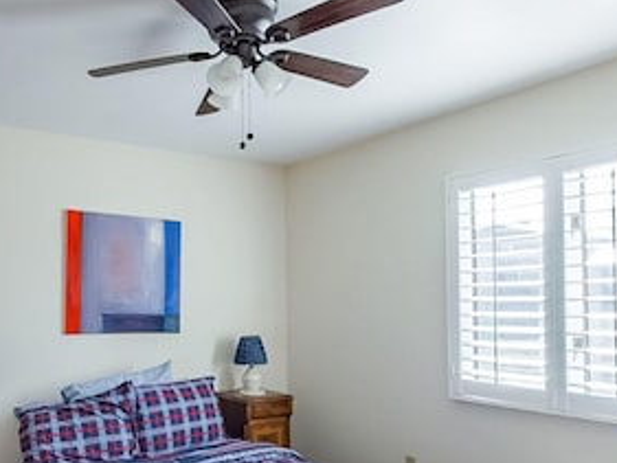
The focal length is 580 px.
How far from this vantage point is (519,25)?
8.58 feet

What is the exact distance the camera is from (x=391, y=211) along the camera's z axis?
3897 millimetres

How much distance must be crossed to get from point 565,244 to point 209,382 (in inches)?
76.4

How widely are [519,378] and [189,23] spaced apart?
2.33 meters

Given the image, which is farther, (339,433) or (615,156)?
(339,433)

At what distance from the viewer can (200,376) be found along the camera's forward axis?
12.8ft

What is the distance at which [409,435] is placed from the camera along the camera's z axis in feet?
11.9

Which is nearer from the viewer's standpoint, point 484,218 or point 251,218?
point 484,218

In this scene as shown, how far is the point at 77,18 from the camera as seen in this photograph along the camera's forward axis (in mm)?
2126

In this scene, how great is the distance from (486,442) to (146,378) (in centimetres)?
193

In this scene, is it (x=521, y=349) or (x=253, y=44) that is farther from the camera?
(x=521, y=349)

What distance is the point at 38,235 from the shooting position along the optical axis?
10.5ft

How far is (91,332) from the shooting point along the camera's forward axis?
3.37 meters

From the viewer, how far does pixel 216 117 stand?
11.0ft

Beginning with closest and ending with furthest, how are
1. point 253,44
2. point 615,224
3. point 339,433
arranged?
point 253,44 → point 615,224 → point 339,433

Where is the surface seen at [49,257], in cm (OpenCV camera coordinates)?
(-154, 14, 324)

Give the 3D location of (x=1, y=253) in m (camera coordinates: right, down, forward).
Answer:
(-1.76, 0.11, 3.05)

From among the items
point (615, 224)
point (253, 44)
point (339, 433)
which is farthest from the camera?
point (339, 433)

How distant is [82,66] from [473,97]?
2.00m

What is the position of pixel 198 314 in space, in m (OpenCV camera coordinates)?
(-0.77, 0.58, 3.96)

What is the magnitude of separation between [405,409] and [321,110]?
1.82 meters

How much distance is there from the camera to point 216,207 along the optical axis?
13.7 feet

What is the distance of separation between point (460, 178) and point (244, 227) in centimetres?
149
